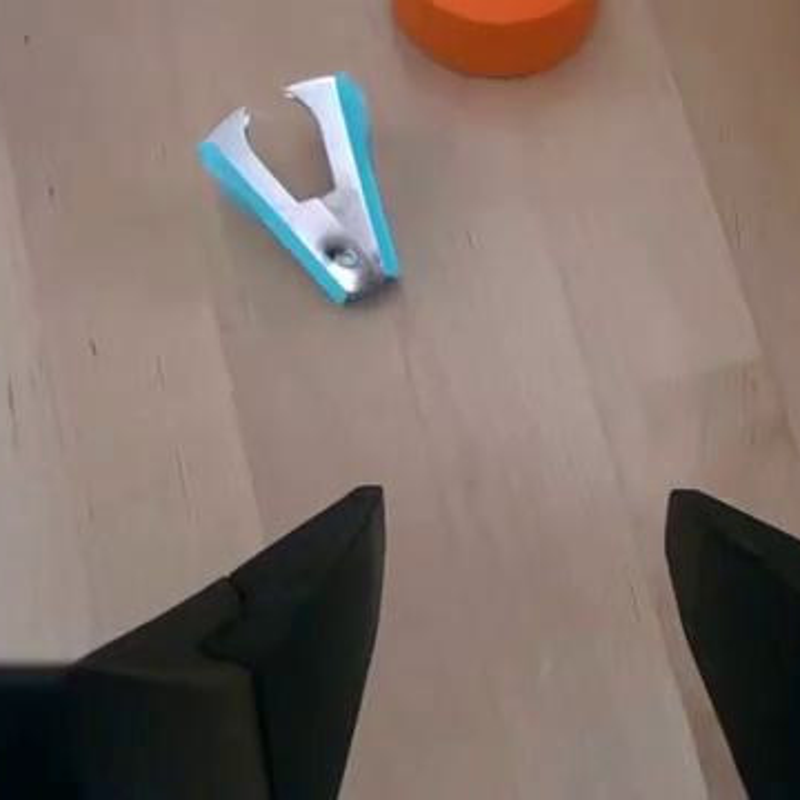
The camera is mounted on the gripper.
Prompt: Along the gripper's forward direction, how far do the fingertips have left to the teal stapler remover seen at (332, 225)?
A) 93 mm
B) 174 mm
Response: A

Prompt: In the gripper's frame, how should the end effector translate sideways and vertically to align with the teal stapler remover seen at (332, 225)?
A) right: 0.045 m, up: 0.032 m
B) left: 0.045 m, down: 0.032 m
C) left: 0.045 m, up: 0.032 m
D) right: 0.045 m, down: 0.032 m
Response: C

